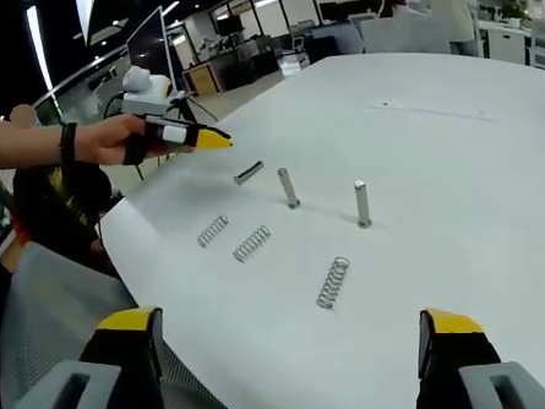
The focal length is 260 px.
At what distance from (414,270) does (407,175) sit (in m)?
0.15

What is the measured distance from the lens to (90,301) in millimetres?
280

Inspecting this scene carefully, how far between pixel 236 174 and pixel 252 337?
31.2 cm

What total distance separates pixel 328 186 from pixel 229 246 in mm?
161

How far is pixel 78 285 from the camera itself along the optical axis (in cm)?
28.5

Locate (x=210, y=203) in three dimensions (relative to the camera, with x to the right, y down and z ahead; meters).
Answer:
(-0.106, -0.001, 0.431)

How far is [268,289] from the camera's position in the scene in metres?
0.27

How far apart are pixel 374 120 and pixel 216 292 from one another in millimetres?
422

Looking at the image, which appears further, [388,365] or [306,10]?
[306,10]

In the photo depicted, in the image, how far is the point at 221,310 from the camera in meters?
0.26

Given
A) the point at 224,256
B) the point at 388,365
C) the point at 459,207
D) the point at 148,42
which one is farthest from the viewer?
the point at 148,42

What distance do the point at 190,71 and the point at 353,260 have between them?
221.30 inches

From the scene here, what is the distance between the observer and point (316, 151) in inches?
17.57

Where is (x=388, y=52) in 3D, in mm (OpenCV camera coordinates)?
(570, -761, 1033)

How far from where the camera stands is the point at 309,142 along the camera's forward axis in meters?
0.48

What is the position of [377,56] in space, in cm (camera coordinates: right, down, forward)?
(43.5, -62.2, 89.6)

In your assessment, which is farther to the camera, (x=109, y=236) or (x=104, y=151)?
(x=109, y=236)

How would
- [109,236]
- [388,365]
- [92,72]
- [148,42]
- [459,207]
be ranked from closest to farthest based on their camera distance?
[388,365] < [459,207] < [109,236] < [148,42] < [92,72]

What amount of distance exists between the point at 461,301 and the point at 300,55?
5.64 m

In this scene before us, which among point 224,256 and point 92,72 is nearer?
point 224,256

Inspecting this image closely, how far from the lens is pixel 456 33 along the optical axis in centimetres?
153.3

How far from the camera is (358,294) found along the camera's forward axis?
0.23 meters

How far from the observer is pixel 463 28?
143.9 centimetres
